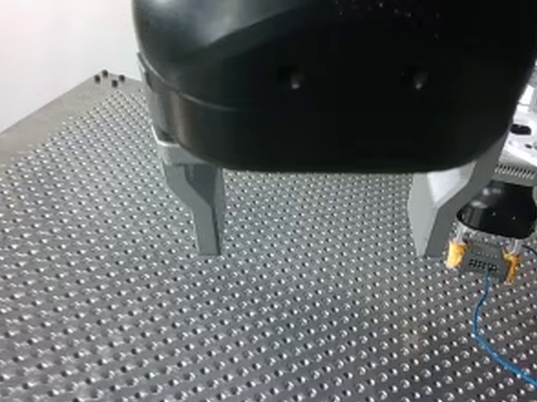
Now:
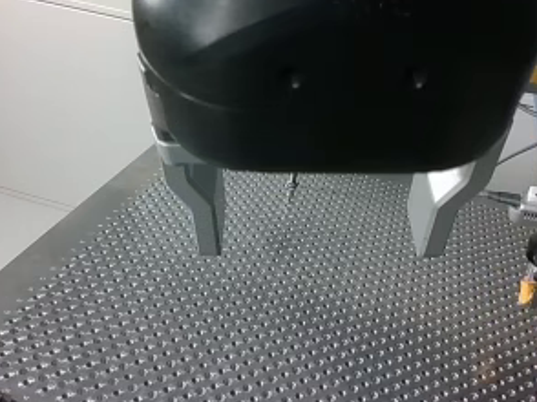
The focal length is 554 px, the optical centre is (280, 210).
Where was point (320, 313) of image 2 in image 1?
[236, 280]
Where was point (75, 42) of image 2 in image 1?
out of view
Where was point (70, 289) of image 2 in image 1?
out of view
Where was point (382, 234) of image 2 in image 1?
[312, 199]
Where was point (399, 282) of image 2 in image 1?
[327, 247]
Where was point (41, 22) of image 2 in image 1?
out of view
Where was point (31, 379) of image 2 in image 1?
out of view
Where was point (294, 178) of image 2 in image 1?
hidden
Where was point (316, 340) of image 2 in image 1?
[230, 310]
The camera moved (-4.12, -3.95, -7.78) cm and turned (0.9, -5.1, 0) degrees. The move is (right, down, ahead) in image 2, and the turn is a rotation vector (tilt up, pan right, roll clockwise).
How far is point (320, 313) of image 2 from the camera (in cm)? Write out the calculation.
In image 1: (236, 280)
Lens distortion: small
Corrected for the turn = (236, 280) rotated by (-0.9, 5.1, 0) degrees = (285, 289)
Shift in x = 285 - 320 = -35 px
Pixels from centre = 285 - 280 = 5 px
Depth = (focal length · move right - pixels from centre · move ahead) / shift = (554 · (-4.12) - 5 · (-7.78)) / (-35) = (-2282.48 - (-38.9)) / (-35) = -2243.58 / (-35) = 64.1 cm
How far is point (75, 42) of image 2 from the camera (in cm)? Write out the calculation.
In image 1: out of view, so can't triangulate
Estimated depth ≈ 158.5 cm
